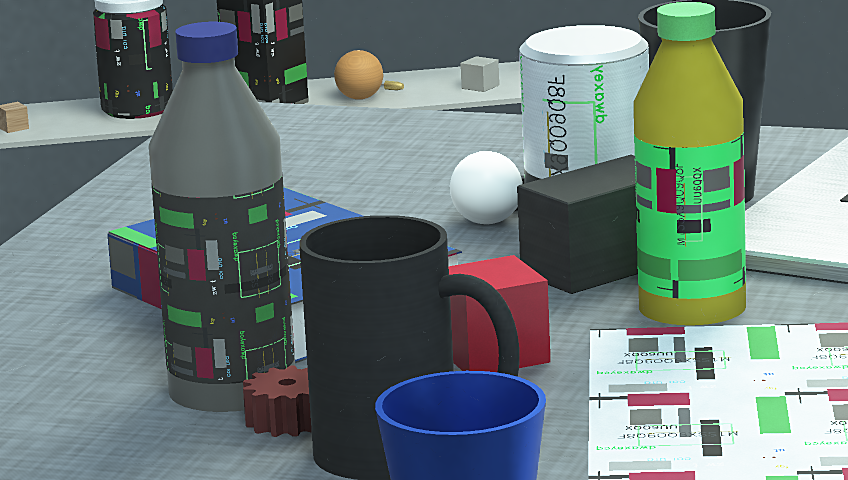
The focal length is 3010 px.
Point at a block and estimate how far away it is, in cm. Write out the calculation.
Position in the image: (581, 225)
Opposite edges: (519, 227), (635, 223)
Span in pixels = √((635 - 519)² + (227 - 223)²) = 116 px
True span ≈ 6.4 cm
Depth = focal length · true span / span in pixels = 3010 · 6.4 / 116 = 166.1 cm
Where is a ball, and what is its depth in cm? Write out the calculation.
Position in the image: (485, 187)
Opposite edges: (477, 222), (492, 152)
Span in pixels = √((492 - 477)² + (222 - 152)²) = 72 px
True span ≈ 4.1 cm
Depth = focal length · true span / span in pixels = 3010 · 4.1 / 72 = 171.4 cm
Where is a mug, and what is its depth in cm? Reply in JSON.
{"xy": [380, 327], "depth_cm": 139.1}
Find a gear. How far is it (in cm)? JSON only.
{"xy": [278, 402], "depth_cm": 146.9}
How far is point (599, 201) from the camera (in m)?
1.641
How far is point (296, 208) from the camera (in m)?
1.706
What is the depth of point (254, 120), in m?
1.478
